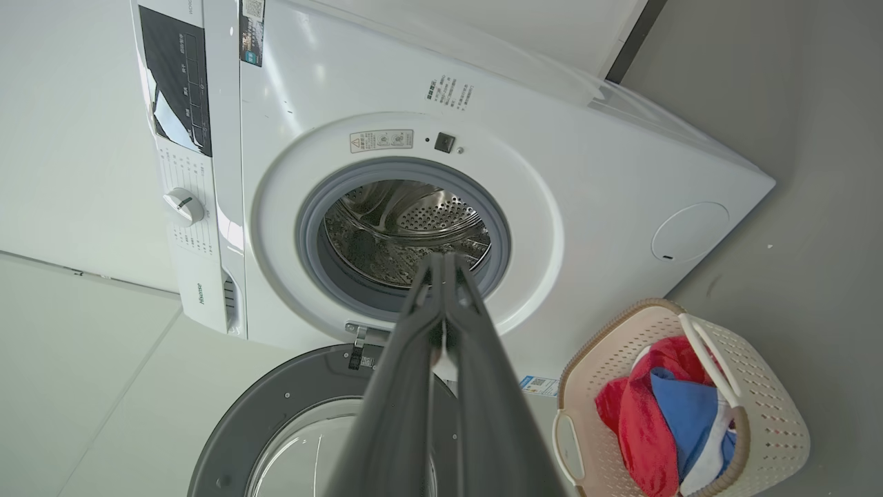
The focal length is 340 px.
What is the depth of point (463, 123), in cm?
40.5
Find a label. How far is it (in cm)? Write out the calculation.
Position in the image: (384, 139)
Opposite edges: (350, 143), (412, 137)
Apparent size = √((412 − 350)² + (143 − 137)²) = 62 px
Actual size ≈ 8.0 cm
Distance from the camera = focal length × actual size ÷ apparent size = 340 × 8.0 ÷ 62 = 43.9 cm
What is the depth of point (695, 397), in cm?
42.2
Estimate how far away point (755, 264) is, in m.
0.485
